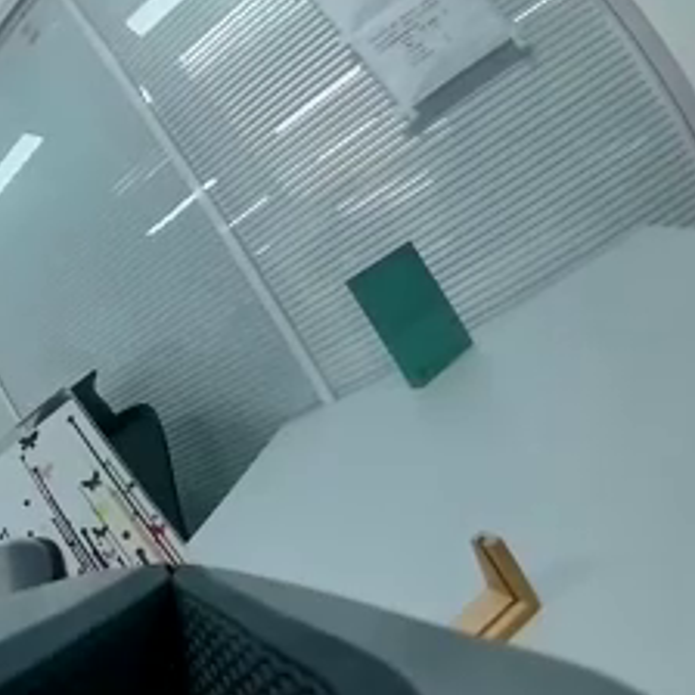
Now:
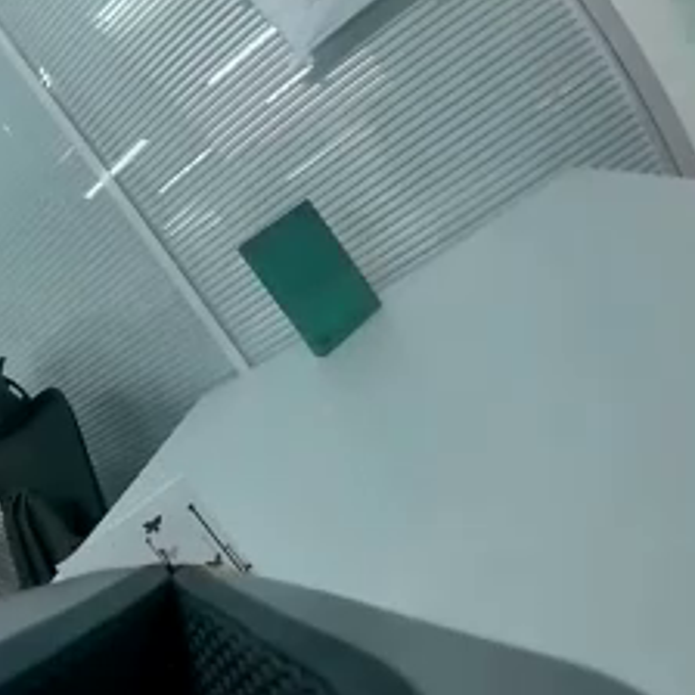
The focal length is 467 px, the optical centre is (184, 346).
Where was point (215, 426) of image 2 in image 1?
[310, 447]
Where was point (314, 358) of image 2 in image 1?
[410, 390]
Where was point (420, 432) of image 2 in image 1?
[539, 439]
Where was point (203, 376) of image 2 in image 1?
[288, 404]
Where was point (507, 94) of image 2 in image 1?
[590, 154]
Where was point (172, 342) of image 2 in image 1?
[259, 369]
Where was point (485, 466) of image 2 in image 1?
[607, 458]
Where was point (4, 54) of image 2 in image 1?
[118, 85]
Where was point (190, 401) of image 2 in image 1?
[275, 428]
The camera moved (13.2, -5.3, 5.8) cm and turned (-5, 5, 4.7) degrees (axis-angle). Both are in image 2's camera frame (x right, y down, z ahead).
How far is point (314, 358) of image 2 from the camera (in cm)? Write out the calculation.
Match in image 1: (410, 390)
Lens distortion: too large to triangulate
Estimated depth ≈ 90.2 cm
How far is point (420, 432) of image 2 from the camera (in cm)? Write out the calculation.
Match in image 1: (539, 439)
Lens distortion: too large to triangulate
Estimated depth ≈ 43.5 cm
